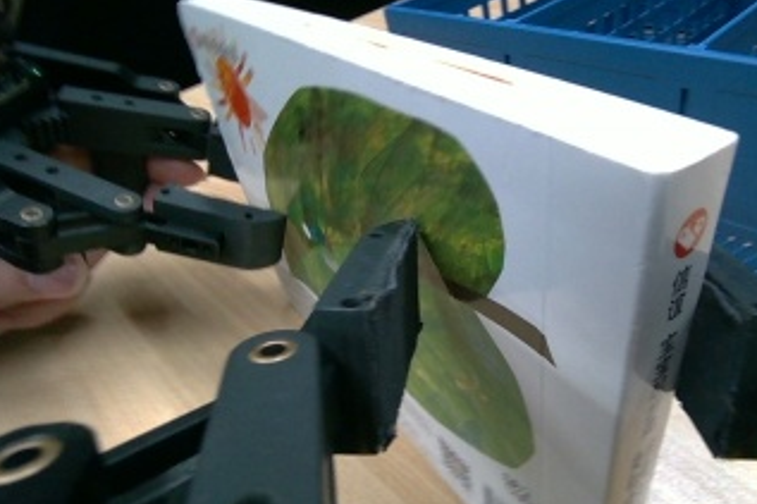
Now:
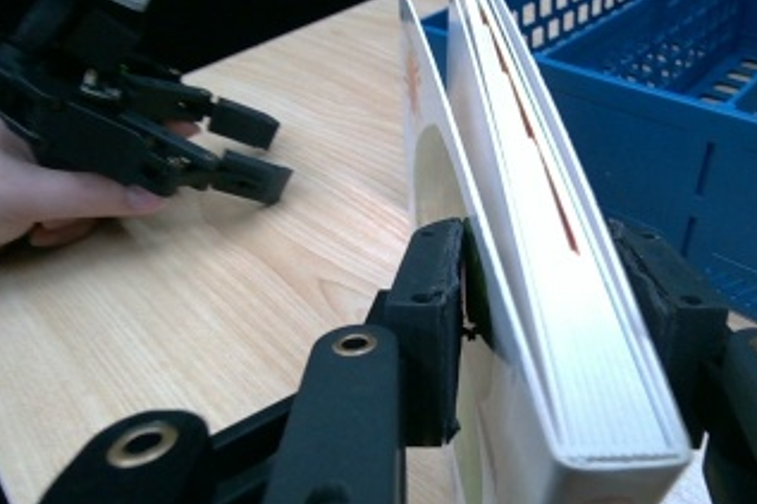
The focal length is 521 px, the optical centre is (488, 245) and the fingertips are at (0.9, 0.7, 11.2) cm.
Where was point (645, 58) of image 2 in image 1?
[631, 33]
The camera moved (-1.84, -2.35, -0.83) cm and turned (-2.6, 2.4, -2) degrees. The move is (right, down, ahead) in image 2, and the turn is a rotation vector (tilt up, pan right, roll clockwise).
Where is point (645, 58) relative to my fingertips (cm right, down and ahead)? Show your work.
In image 1: (631, 33)
Lens distortion: small
Without the rotation = (631, 33) rotated by (2.6, -2.4, 2) degrees = (618, 12)
Disparity in y = 12 − 58 = -46 px
Pixels from centre = 12 − 245 = -233 px
Depth = (focal length × move down − pixels from centre × move ahead) ÷ disparity = (521 × (-2.35) − (-233) × (-0.83)) ÷ (-46) = (-1224.35 − 193.39) ÷ (-46) = -1417.74 ÷ (-46) = 30.8 cm
Right of the camera = (x − centre x) × depth ÷ focal length = (645 − 488) × 30.8 ÷ 521 = 9.3 cm
Down from the camera = (y − centre y) × depth ÷ focal length = (58 − 245) × 30.8 ÷ 521 = -11.1 cm
Offset = (right, down, depth) − fingertips = (9.3, -11.1, 30.8) − (0.9, 0.7, 11.2) = (8.4, -11.8, 19.6) cm
Between the fingers? no
